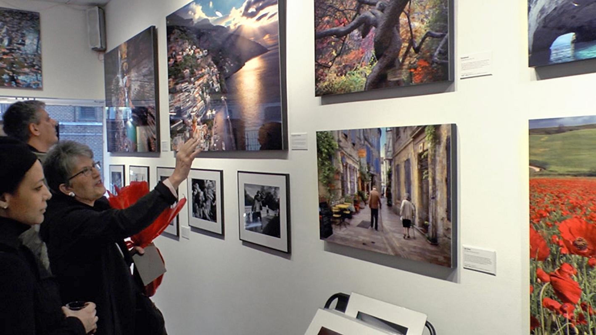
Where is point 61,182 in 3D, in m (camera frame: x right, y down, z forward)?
(-1.10, 0.07, 2.09)

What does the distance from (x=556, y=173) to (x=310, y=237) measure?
1302mm

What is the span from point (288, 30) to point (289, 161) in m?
0.73

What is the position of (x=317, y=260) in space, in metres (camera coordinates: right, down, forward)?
(0.11, 0.49, 2.36)

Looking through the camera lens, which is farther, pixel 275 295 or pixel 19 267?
pixel 275 295

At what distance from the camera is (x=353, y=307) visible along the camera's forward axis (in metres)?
2.01

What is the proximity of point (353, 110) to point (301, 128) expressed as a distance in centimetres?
40

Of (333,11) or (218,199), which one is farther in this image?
(218,199)

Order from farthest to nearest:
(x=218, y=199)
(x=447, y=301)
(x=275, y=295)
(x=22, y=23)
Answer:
(x=22, y=23) → (x=218, y=199) → (x=275, y=295) → (x=447, y=301)

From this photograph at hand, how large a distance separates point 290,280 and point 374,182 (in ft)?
2.93

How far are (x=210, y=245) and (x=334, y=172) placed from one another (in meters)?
1.53

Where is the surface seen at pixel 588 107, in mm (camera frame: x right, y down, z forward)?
(863, -179, 1327)

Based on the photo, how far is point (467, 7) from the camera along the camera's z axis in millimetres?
1636

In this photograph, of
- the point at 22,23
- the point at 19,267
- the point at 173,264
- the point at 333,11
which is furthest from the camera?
the point at 22,23

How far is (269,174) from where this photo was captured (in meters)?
2.65

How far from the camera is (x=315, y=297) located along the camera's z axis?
2379 mm

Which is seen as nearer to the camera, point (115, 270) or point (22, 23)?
point (115, 270)

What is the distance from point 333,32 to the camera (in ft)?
6.99

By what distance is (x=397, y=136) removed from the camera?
73.5 inches

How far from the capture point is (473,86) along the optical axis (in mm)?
1632

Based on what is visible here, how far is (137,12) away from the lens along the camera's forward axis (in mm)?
4258

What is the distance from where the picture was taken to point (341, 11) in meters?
2.08

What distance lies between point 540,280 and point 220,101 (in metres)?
2.21
